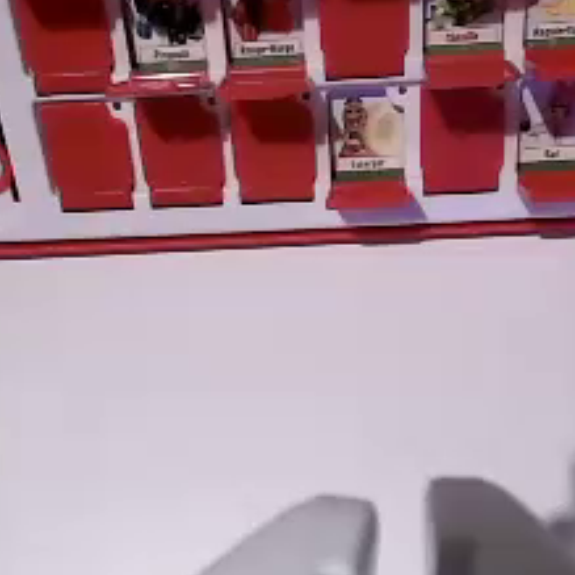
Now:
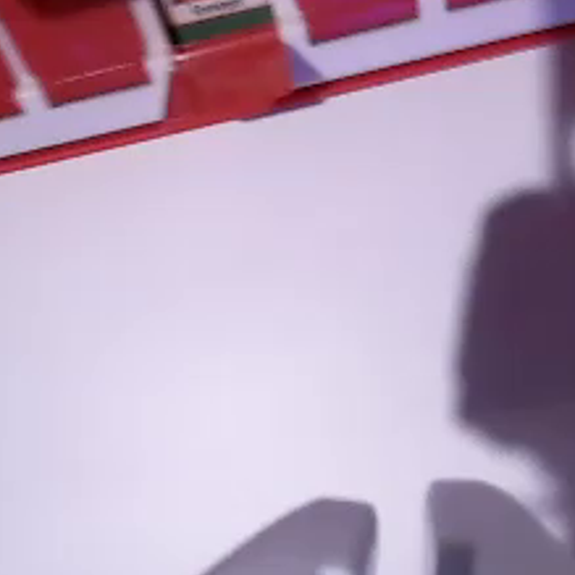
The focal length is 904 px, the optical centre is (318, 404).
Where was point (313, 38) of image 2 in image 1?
[426, 190]
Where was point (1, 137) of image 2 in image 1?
[201, 219]
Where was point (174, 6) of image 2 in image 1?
[340, 158]
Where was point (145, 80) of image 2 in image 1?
[309, 197]
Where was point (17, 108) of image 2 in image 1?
[218, 200]
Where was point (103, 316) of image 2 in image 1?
[233, 359]
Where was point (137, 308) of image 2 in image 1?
[260, 357]
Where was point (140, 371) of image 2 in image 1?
[250, 403]
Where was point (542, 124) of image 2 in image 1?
[572, 283]
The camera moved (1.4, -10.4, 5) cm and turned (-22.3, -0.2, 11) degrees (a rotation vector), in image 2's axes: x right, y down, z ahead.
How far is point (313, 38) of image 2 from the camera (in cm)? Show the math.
Match in image 1: (426, 190)
Lens distortion: small
Corrected for the turn = (426, 190) rotated by (22.3, 0.2, -11) degrees = (361, -264)
Disparity in y = -264 - 38 = -302 px
Pixels from centre = -264 - 404 = -668 px
Depth = (focal length * move down - pixels from centre * move ahead) / disparity = (904 * (-10.4) - (-668) * 5) / (-302) = (-9401.6 - (-3340)) / (-302) = -6061.6 / (-302) = 20.1 cm
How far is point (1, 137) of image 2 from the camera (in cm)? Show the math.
Match in image 1: (201, 219)
Lens distortion: small
Corrected for the turn = (201, 219) rotated by (22.3, 0.2, -11) degrees = (108, -167)
Disparity in y = -167 - 137 = -304 px
Pixels from centre = -167 - 404 = -571 px
Depth = (focal length * move down - pixels from centre * move ahead) / disparity = (904 * (-10.4) - (-571) * 5) / (-304) = (-9401.6 - (-2855)) / (-304) = -6546.6 / (-304) = 21.5 cm
